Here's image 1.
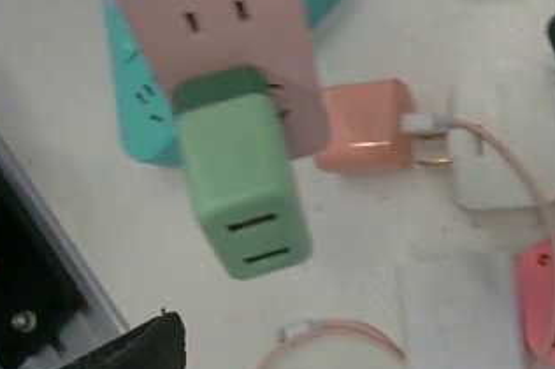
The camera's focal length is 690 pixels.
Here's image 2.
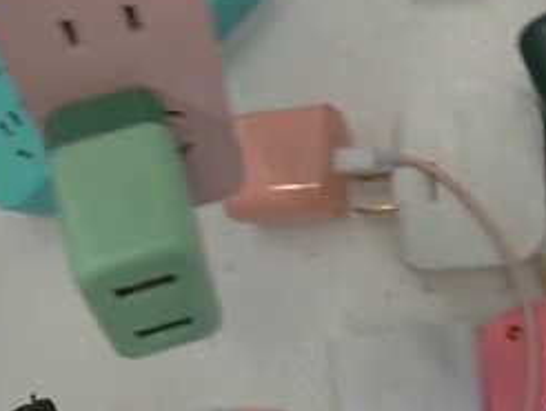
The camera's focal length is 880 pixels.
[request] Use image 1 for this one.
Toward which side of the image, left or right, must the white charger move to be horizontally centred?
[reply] left
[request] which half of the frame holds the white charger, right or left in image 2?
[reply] right
